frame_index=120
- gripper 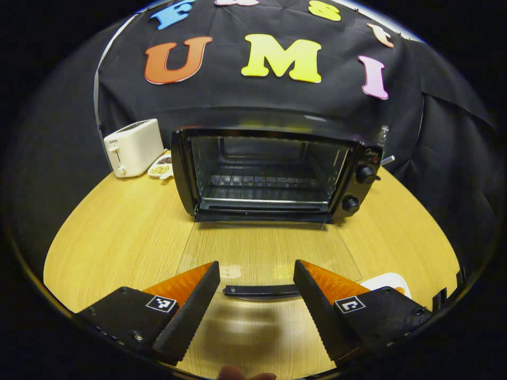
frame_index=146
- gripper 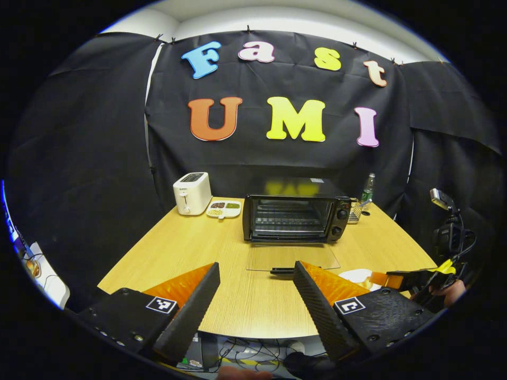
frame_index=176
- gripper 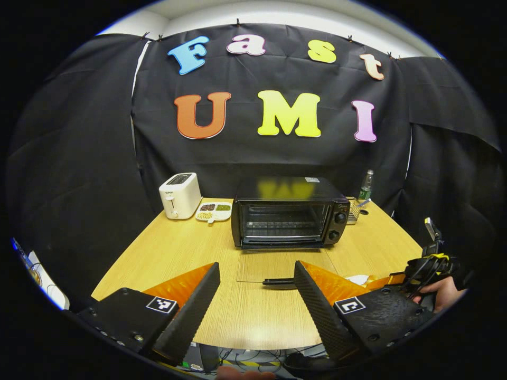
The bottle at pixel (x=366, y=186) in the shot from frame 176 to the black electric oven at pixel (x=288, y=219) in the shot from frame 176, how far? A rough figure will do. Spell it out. eighteen inches
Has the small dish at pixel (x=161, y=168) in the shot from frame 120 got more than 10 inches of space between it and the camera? yes
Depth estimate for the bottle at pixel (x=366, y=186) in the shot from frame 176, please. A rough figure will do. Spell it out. twenty-six inches
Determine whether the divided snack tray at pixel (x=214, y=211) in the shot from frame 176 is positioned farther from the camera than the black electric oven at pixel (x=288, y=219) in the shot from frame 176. yes
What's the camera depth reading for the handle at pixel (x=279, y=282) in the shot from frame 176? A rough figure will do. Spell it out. thirteen inches
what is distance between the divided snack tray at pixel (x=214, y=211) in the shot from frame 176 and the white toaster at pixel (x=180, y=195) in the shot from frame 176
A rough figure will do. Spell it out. six inches
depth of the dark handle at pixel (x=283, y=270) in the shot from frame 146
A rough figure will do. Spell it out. fifteen inches
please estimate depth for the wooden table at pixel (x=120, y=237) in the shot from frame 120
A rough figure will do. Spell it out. nine inches
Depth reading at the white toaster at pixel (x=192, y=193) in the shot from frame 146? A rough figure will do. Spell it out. twenty-five inches
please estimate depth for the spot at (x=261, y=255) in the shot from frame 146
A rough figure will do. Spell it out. eighteen inches
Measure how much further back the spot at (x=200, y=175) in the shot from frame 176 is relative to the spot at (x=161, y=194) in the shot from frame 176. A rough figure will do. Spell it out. eleven inches
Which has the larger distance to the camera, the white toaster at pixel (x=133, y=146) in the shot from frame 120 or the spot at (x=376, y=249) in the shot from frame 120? the white toaster at pixel (x=133, y=146) in the shot from frame 120
